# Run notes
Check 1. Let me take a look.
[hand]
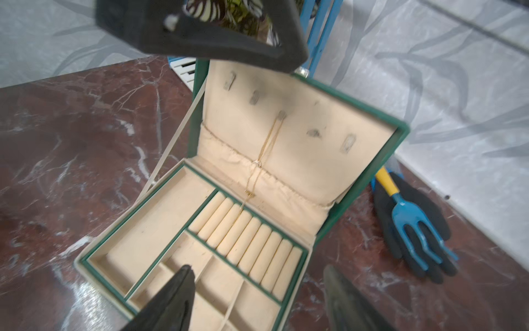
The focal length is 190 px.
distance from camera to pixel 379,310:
274mm
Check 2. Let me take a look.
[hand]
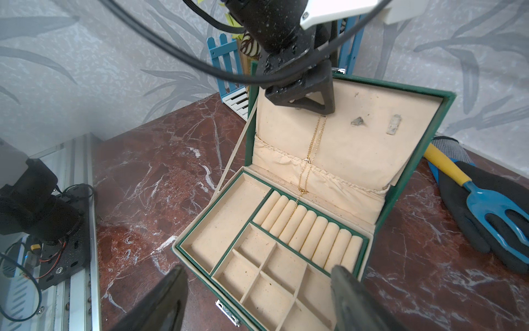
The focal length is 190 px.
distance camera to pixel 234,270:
252mm
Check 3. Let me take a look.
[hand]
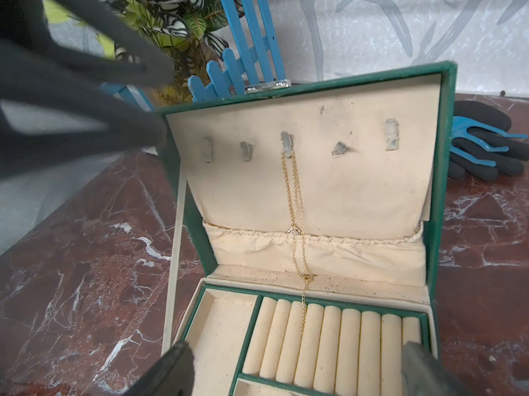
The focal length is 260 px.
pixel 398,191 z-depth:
192mm
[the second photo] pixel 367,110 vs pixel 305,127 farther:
pixel 305,127
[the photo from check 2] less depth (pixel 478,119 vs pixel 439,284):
pixel 439,284
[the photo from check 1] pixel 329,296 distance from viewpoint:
88mm
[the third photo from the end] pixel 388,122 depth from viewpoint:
171mm
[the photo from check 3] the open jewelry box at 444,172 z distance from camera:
168mm
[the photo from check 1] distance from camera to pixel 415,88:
397mm
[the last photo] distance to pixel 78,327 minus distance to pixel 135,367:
67mm
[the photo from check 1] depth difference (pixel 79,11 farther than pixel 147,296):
215mm
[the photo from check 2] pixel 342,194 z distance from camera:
265mm
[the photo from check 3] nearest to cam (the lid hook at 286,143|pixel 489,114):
the lid hook at 286,143
